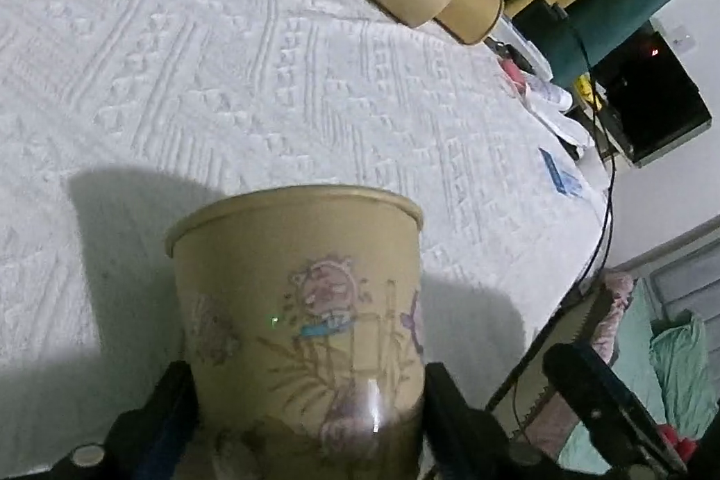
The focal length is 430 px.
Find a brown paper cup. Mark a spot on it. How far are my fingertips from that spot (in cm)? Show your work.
Where the fingertips would meet: pixel (304, 371), depth ≈ 13.1 cm
Brown paper cup: pixel (299, 285), depth ≈ 8.5 cm
Forward = object depth - fingertip depth = 8.5 - 13.1 = -4.6 cm
Right of the fingertips ≈ -0.1 cm
Down from the fingertips ≈ -3.0 cm
Total distance = √(forward² + right² + down²) = √((-4.6)² + (-0.1)² + (-3.0)²) = 5.5 cm
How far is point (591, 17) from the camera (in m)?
0.76
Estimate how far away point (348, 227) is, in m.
0.09
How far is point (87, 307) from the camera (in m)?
0.12
